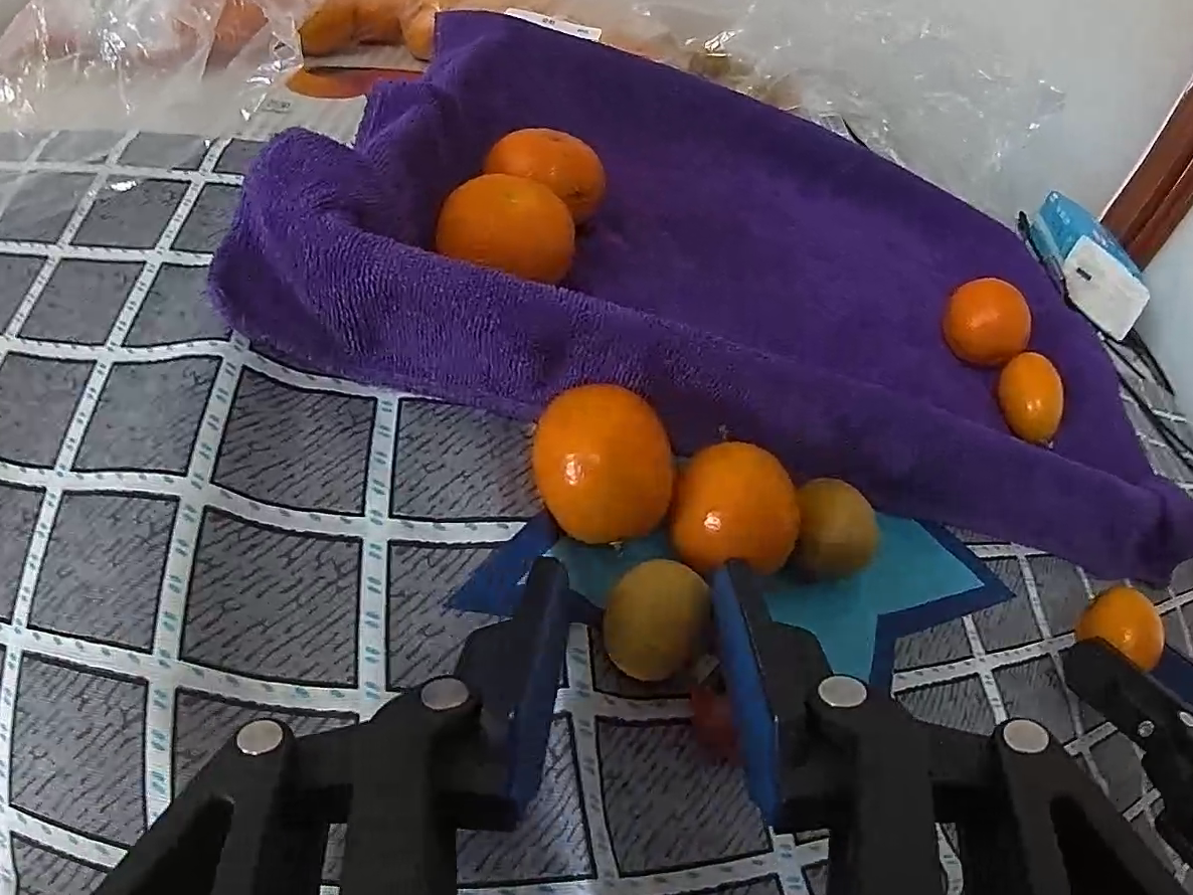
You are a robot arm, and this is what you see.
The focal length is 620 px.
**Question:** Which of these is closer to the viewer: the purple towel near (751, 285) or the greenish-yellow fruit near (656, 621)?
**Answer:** The greenish-yellow fruit.

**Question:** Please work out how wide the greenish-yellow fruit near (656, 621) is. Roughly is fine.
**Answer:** 2 centimeters.

